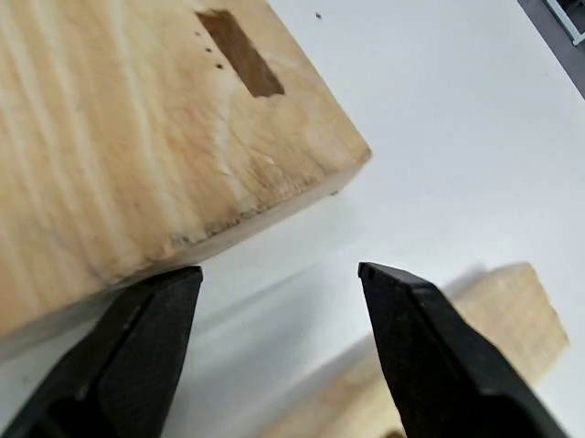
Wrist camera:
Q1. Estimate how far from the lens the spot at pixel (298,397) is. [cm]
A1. Maybe 10.6 centimeters.

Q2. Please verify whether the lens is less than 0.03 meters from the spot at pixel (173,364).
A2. No

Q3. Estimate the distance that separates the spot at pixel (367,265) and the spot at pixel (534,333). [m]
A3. I'd say 0.101 meters.

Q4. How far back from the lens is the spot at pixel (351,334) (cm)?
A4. Estimated at 12.1 centimeters.

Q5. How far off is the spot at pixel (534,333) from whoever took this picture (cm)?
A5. The depth is 12.8 centimeters.

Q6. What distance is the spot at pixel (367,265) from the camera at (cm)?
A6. Roughly 9.2 centimeters from the viewpoint.

